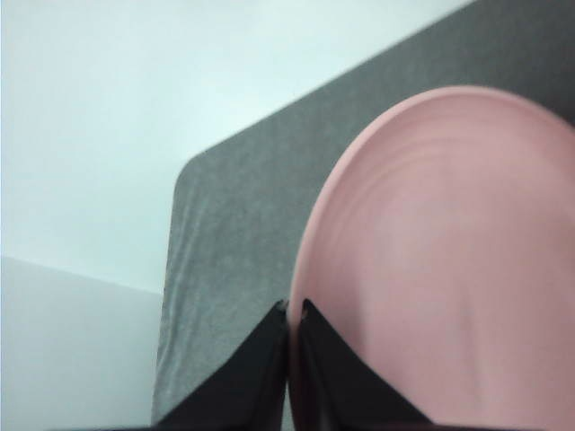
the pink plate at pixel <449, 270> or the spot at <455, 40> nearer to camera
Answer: pink plate at pixel <449, 270>
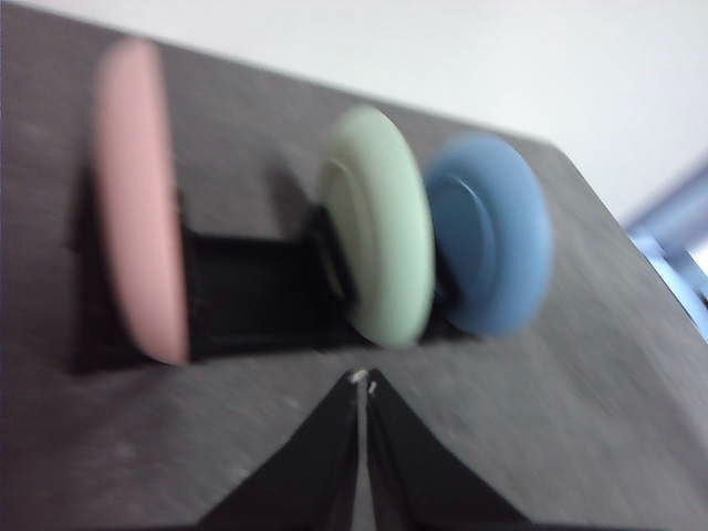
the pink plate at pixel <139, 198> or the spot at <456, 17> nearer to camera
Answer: pink plate at pixel <139, 198>
